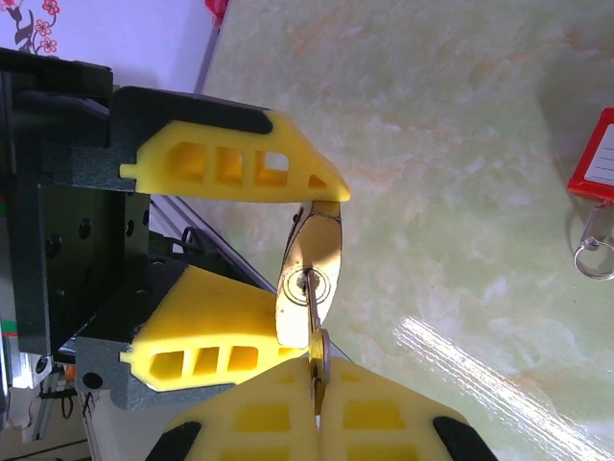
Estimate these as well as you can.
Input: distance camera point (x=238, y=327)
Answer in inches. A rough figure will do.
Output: 5
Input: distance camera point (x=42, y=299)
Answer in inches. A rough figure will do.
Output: 4
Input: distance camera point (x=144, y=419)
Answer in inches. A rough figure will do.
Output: 23
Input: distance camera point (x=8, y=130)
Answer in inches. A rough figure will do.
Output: 3
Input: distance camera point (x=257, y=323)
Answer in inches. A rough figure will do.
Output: 5
